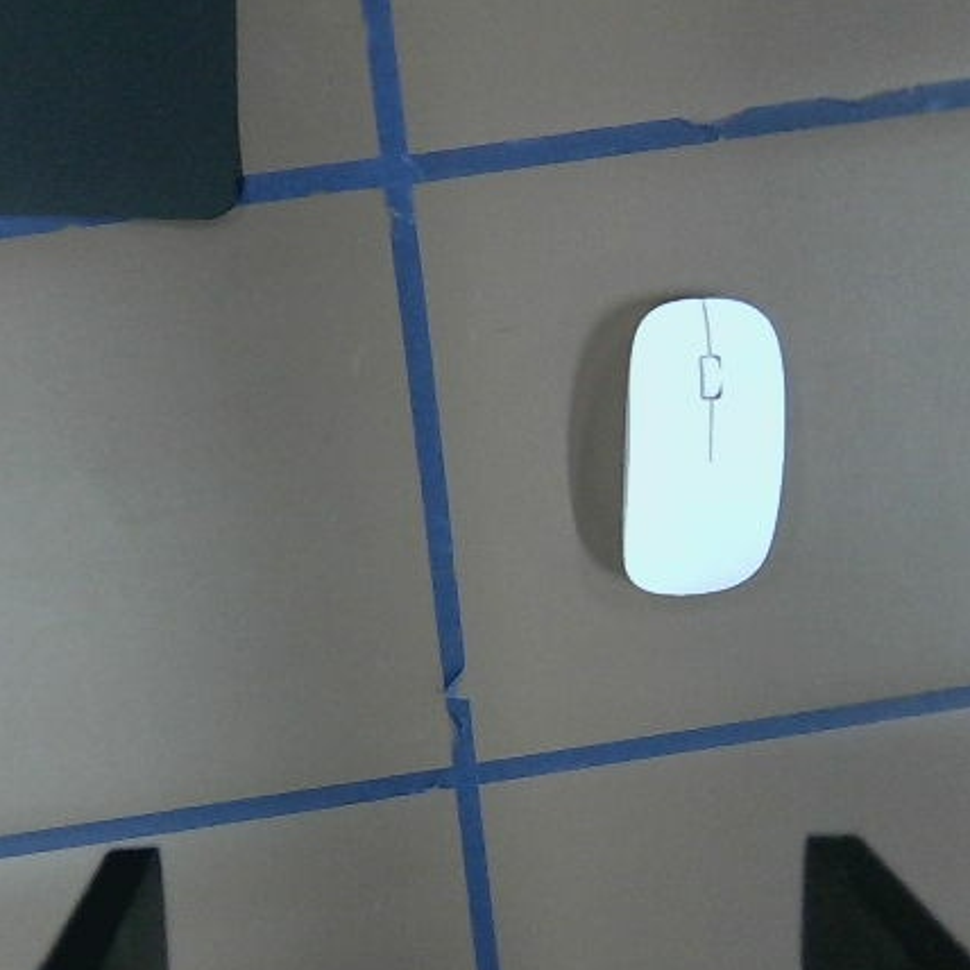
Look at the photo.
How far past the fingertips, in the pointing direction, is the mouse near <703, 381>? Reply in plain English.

The remaining forward travel before the fingers are even with the mouse near <703, 381> is 8.7 inches.

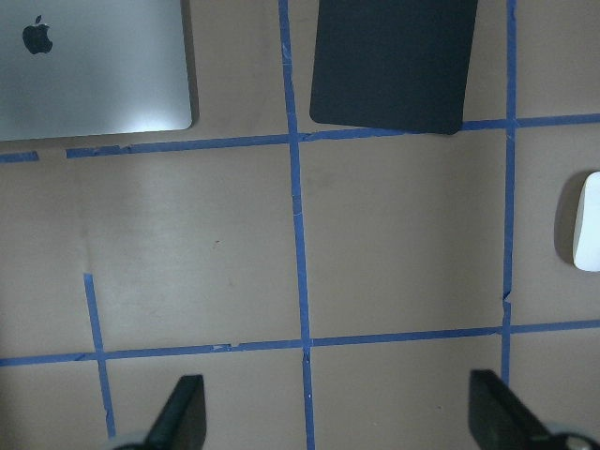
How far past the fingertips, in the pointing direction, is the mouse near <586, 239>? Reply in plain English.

The remaining forward travel before the fingers are even with the mouse near <586, 239> is 12.6 inches.

